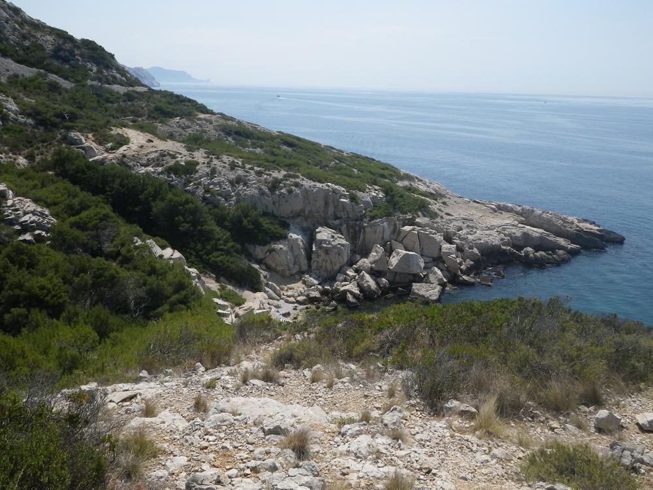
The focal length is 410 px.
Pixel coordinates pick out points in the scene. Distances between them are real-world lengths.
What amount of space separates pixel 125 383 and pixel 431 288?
2258 centimetres

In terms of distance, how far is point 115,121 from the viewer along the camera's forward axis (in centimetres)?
3631

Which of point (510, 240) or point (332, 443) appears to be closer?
point (332, 443)

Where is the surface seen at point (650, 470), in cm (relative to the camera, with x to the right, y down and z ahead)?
(429, 299, 545)

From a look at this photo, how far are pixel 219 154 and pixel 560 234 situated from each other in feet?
104

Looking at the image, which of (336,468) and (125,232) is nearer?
(336,468)

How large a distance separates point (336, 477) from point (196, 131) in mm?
41965

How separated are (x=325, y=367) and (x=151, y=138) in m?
32.4

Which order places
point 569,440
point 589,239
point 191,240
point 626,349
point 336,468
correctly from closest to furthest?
point 336,468 → point 569,440 → point 626,349 → point 191,240 → point 589,239

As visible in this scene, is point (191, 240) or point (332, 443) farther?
point (191, 240)

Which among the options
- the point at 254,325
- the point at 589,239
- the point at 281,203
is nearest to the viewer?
the point at 254,325

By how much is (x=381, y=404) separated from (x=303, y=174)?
29259mm

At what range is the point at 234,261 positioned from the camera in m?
26.1

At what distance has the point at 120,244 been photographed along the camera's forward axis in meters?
18.9

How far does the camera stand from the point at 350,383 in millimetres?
7996

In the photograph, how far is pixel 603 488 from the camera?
482 cm

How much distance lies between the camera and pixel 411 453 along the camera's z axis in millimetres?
5617

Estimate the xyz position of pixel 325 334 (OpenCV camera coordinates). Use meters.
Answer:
(-0.03, 2.32, 10.70)

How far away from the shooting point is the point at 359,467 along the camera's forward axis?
523 cm

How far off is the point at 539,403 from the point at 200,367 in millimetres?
6572

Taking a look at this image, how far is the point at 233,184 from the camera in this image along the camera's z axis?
31250 millimetres

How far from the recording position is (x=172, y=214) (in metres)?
25.9

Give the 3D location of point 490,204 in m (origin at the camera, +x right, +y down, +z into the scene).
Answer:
(17.84, -4.45, 44.91)
